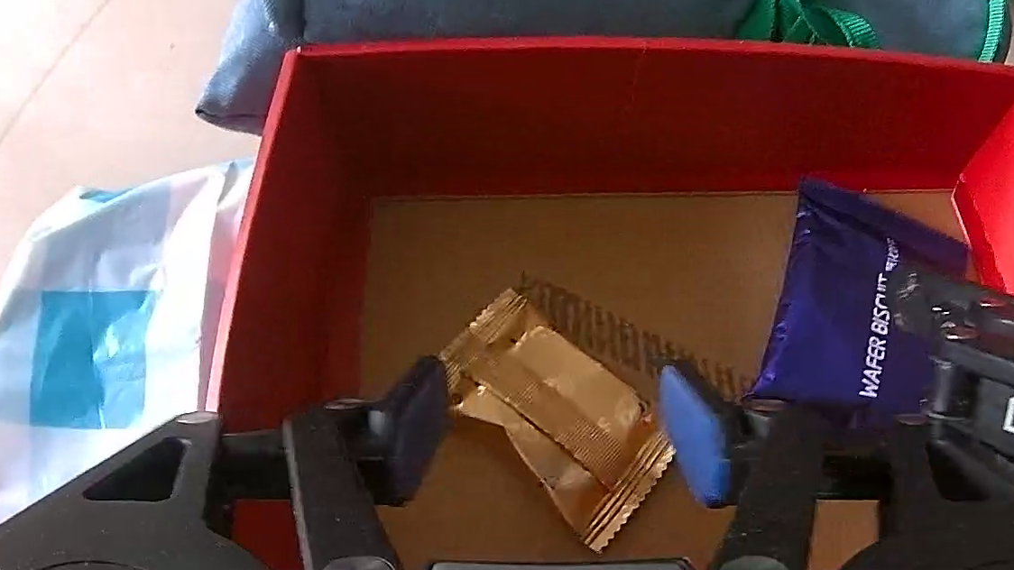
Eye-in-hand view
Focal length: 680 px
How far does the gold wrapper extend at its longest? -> I'd put the gold wrapper at 3.0 inches.
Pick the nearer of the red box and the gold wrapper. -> The gold wrapper, it seems.
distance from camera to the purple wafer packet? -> That's 8.1 inches.
